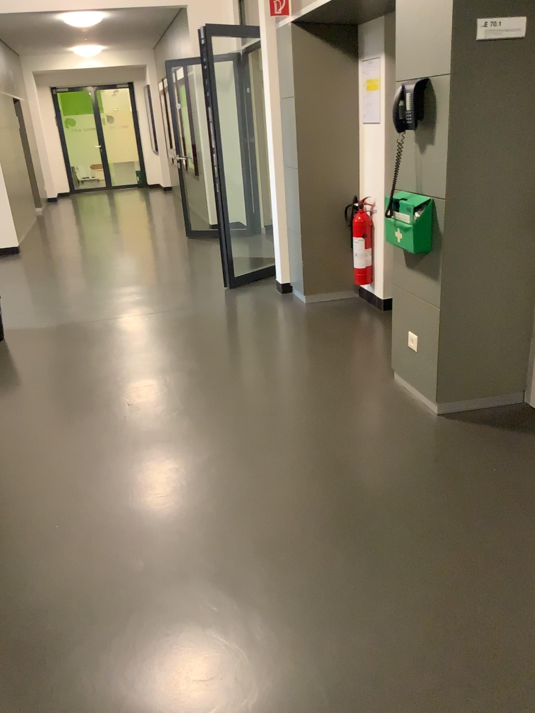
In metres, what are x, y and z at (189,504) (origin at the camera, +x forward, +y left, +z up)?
(2.49, 0.32, -0.65)

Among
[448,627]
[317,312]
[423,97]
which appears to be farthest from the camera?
[317,312]

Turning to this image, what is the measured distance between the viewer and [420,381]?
10.3 feet

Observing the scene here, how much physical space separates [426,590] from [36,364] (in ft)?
10.2

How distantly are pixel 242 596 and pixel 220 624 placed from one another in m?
0.13

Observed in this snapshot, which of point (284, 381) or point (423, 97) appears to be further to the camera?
point (284, 381)

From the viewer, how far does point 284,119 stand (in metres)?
4.61

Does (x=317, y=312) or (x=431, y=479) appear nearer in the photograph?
(x=431, y=479)

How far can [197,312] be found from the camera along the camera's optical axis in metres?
4.96

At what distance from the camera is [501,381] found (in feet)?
9.91

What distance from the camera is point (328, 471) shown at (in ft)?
8.69

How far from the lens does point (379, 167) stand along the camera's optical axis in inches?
172

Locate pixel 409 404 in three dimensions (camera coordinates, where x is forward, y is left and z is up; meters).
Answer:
(3.19, -0.77, -0.30)

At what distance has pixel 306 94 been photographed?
173 inches

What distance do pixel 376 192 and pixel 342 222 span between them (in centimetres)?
49

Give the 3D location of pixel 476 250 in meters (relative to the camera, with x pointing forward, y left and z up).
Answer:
(2.74, -0.97, 0.45)

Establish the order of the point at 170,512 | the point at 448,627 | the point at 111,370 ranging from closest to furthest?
the point at 448,627 < the point at 170,512 < the point at 111,370

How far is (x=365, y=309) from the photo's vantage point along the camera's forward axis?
4.77 meters

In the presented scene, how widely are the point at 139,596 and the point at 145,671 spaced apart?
1.03ft

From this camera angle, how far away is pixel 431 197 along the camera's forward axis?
108 inches

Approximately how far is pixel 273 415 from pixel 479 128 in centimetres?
170

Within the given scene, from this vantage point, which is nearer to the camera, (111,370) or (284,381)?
(284,381)

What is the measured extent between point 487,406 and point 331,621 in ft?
5.26
